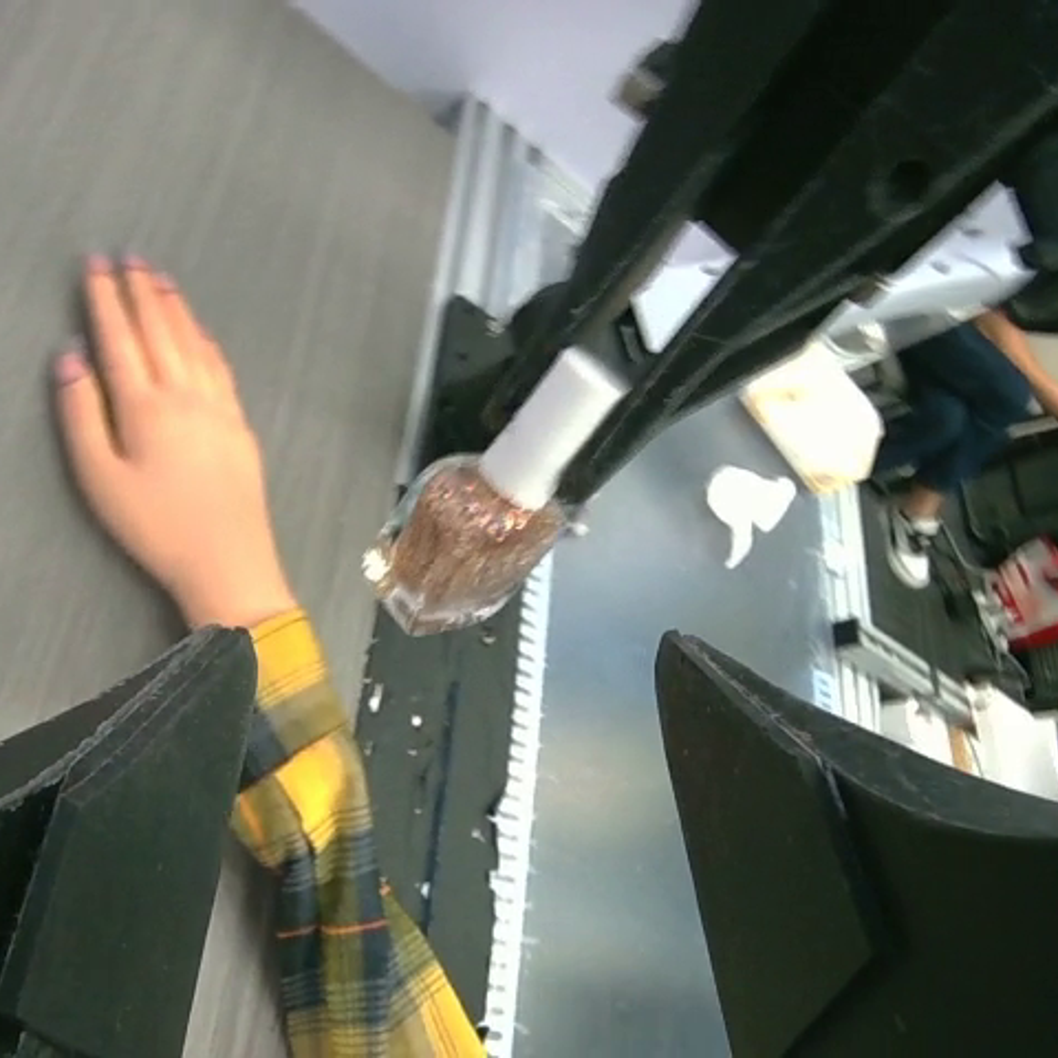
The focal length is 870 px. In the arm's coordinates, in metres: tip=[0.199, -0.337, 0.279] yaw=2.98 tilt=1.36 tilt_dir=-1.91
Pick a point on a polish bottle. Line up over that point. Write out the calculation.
Polish bottle: pixel (466, 534)
Going straight down, the gripper lands at: (27, 791)
Gap right in the image ≈ 0.009 m
Gap up in the image ≈ 0.025 m
Image right, in the arm's axes = (cos(yaw), sin(yaw)) = (cos(2.98), sin(2.98)) = (-0.987, 0.161)
Image up, in the arm's axes = (-sin(yaw), cos(yaw)) = (-0.161, -0.987)
Move = gap right × image right + gap up × image up = 0.009 × (-0.987, 0.161) + 0.025 × (-0.161, -0.987) = (-0.013, -0.023) m
Goal = tip + move = (0.199, -0.337) + (-0.013, -0.023) = (0.186, -0.360) m
Distance to move = √((-0.013)² + (-0.023)²) = 0.026 m
Lined up before the move (within 0.02 m)? 0.026 ≥ 0.02, so no
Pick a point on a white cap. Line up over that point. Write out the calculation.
White cap: pixel (525, 461)
Going straight down, the gripper lands at: (27, 791)
Gap right in the image ≈ 0.013 m
Gap up in the image ≈ 0.037 m
Image right, in the arm's axes = (cos(yaw), sin(yaw)) = (cos(2.98), sin(2.98)) = (-0.987, 0.161)
Image up, in the arm's axes = (-sin(yaw), cos(yaw)) = (-0.161, -0.987)
Move = gap right × image right + gap up × image up = 0.013 × (-0.987, 0.161) + 0.037 × (-0.161, -0.987) = (-0.019, -0.034) m
Goal = tip + move = (0.199, -0.337) + (-0.019, -0.034) = (0.180, -0.371) m
Distance to move = √((-0.019)² + (-0.034)²) = 0.039 m
Lined up before the move (within 0.02 m)? 0.039 ≥ 0.02, so no
